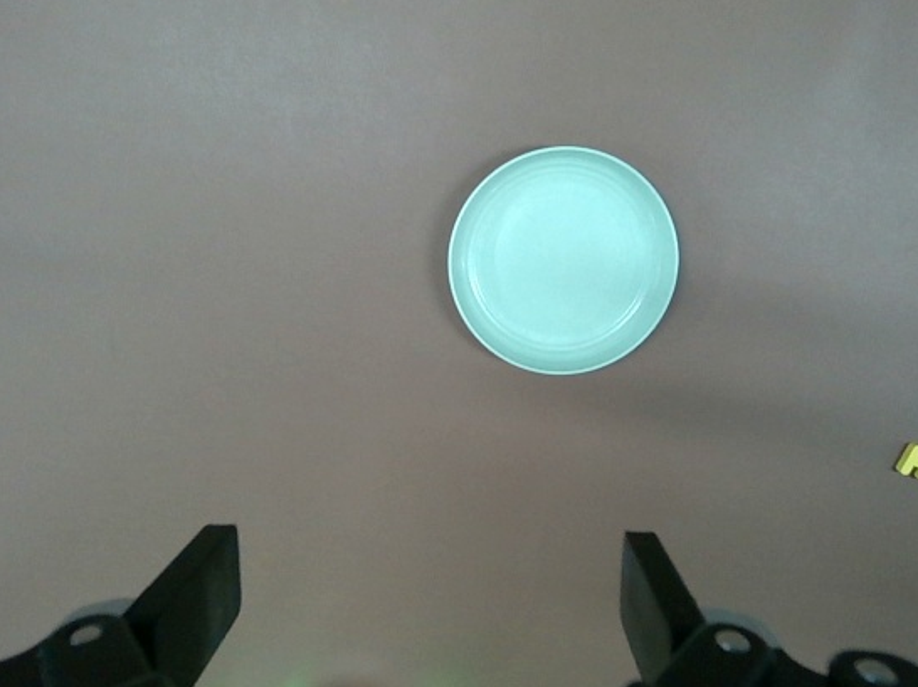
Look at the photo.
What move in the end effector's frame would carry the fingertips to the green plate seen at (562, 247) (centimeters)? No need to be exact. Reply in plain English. Using the gripper's own axes, the move from the fingertips to the green plate seen at (562, 247) is 9 cm right, 9 cm up and 43 cm forward.
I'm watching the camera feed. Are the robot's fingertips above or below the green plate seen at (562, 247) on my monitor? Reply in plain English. In the picture, the robot's fingertips are below the green plate seen at (562, 247).
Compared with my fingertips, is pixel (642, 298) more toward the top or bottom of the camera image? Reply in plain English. Pixel (642, 298) is nearer the top of the camera image than the fingertips.
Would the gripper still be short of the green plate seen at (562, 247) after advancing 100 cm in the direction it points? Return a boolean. false
